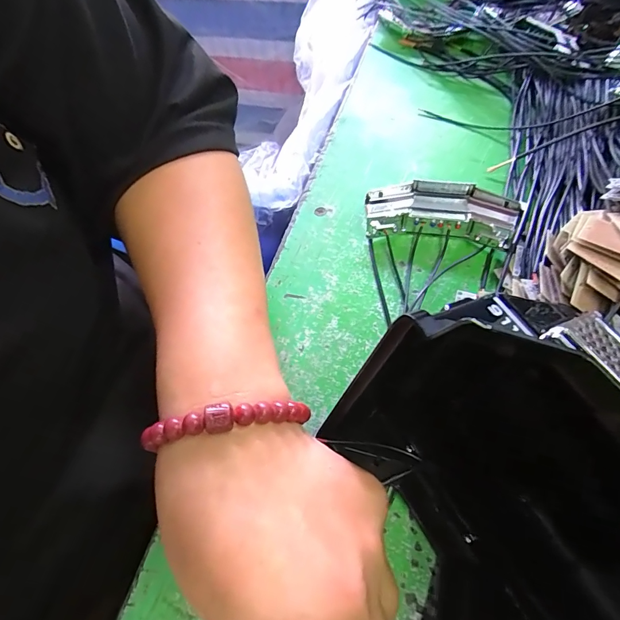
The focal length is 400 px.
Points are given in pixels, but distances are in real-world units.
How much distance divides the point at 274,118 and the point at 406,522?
0.990 metres

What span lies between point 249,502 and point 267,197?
0.880ft

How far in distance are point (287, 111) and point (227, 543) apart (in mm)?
970

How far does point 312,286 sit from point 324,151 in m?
0.142

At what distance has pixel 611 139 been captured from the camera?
28.6 cm

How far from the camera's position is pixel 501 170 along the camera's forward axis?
307 mm

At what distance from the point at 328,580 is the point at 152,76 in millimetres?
235

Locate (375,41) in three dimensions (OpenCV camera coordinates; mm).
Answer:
(70, -286, 422)

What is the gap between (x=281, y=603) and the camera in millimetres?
122

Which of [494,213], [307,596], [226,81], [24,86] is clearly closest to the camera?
[307,596]

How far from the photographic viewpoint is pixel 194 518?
0.134 meters

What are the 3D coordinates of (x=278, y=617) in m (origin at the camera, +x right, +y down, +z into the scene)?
(-0.010, 0.093, 0.120)

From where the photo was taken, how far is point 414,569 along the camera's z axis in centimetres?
18.9

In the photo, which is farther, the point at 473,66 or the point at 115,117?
the point at 473,66

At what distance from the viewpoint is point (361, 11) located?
47.4 cm

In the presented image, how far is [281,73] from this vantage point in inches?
34.57

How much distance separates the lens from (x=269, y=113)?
982 millimetres

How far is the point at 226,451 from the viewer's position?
5.57 inches

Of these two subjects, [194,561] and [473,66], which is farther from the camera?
[473,66]

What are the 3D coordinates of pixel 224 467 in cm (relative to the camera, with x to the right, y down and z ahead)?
(-3.0, 5.5, 13.9)

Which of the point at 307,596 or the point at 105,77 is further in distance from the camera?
the point at 105,77

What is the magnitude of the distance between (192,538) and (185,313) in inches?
3.39

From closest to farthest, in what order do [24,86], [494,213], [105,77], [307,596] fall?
[307,596] → [24,86] → [105,77] → [494,213]
